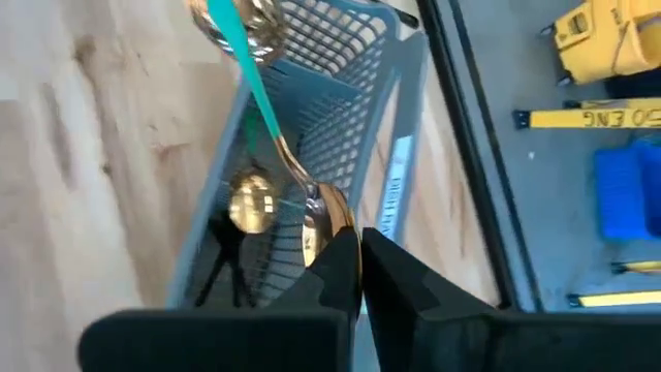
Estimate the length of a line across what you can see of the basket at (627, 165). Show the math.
Actual span: about 50.9 cm
Edges: (628, 148), (628, 239)
Apparent span = 239 - 148 = 91 px
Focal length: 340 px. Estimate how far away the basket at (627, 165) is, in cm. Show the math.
Depth = focal length * actual span / apparent span = 340 * 50.9 / 91 = 190.2 cm
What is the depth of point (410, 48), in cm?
22.6
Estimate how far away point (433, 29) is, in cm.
50.2
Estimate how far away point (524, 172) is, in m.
1.697
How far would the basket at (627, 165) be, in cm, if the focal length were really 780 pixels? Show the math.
Depth = focal length * actual span / apparent span = 780 * 50.9 / 91 = 436.3 cm
